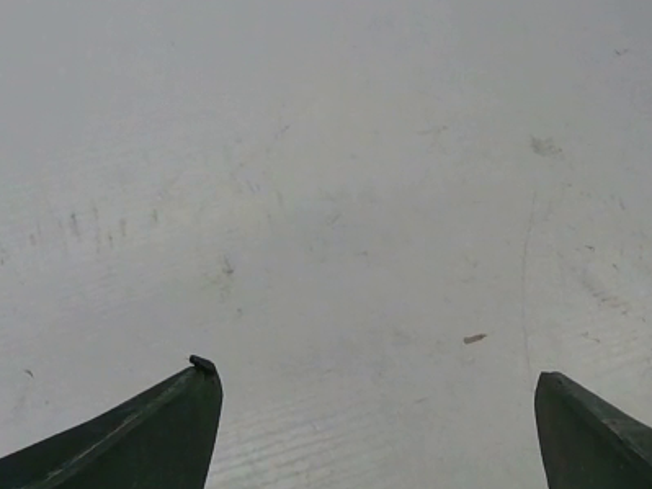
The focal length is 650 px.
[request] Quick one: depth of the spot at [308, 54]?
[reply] Its depth is about 376 mm.
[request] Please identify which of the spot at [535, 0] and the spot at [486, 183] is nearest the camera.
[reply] The spot at [486, 183] is closer.
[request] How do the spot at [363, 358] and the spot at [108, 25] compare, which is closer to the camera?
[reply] It's the spot at [363, 358].
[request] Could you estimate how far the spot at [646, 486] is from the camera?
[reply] Roughly 77 mm from the viewpoint.
